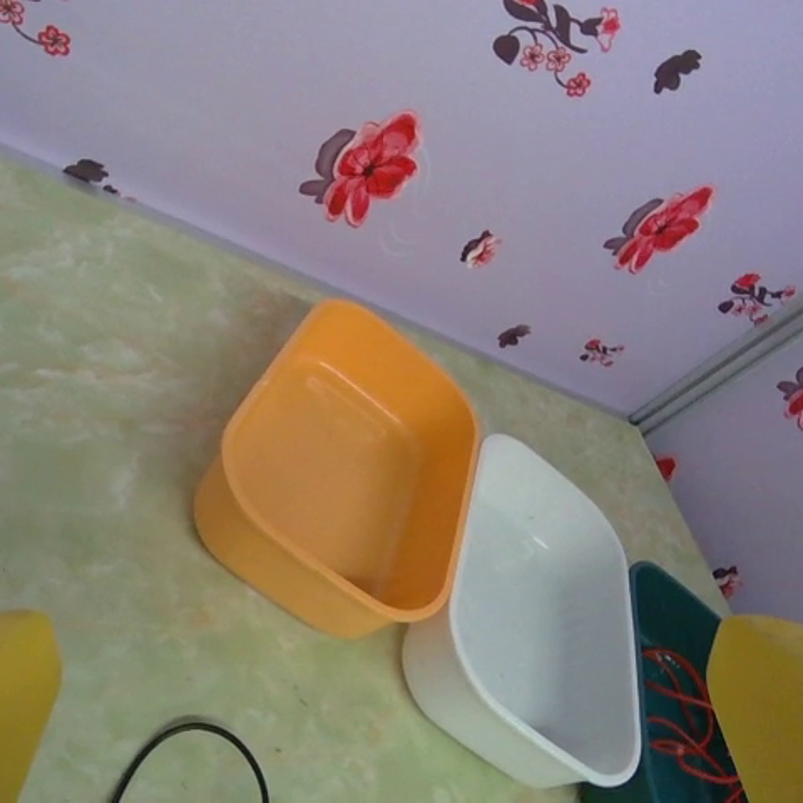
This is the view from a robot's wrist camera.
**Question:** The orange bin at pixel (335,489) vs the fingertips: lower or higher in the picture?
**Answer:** Higher

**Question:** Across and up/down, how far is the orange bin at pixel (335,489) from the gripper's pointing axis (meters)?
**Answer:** Left by 0.036 meters, down by 0.214 meters

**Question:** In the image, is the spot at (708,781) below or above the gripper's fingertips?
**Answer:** Below

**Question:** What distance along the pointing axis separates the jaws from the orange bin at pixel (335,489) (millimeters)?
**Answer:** Roughly 314 millimeters

